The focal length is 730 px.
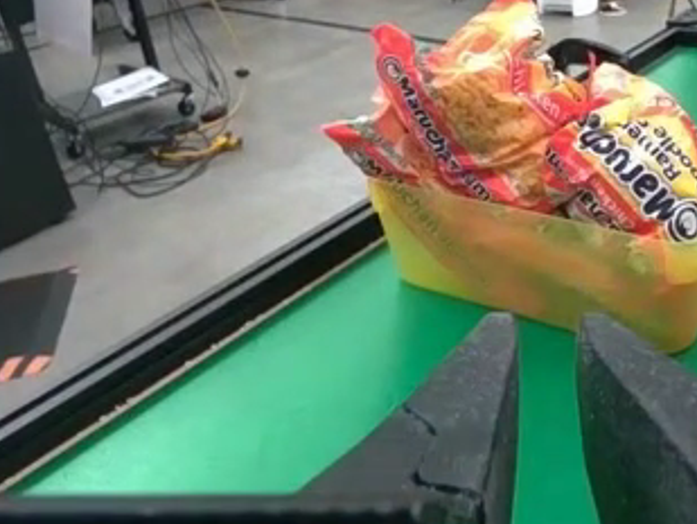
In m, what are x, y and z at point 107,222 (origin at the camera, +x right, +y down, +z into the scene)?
(-0.781, -0.136, 2.592)

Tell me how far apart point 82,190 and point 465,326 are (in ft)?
8.809

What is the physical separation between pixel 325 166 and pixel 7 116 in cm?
99.5

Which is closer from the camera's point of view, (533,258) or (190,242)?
(533,258)

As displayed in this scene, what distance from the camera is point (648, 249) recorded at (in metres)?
0.300

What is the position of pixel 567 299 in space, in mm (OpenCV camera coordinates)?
(106, 18, 343)

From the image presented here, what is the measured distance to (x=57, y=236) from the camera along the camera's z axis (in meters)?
2.548

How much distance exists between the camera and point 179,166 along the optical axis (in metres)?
2.901

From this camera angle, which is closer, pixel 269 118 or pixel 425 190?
pixel 425 190

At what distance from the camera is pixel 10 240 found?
8.309ft

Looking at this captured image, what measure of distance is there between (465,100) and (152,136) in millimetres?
2932

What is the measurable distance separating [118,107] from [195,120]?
302mm

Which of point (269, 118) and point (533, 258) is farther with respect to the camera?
point (269, 118)

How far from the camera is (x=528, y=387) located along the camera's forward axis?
32.7cm

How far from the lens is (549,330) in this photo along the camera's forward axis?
0.358 metres

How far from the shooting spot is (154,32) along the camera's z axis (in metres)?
4.215

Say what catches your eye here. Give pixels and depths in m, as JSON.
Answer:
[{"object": "yellow bin", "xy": [540, 265], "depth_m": 0.343}]

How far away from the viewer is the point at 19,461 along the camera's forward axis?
1.138ft
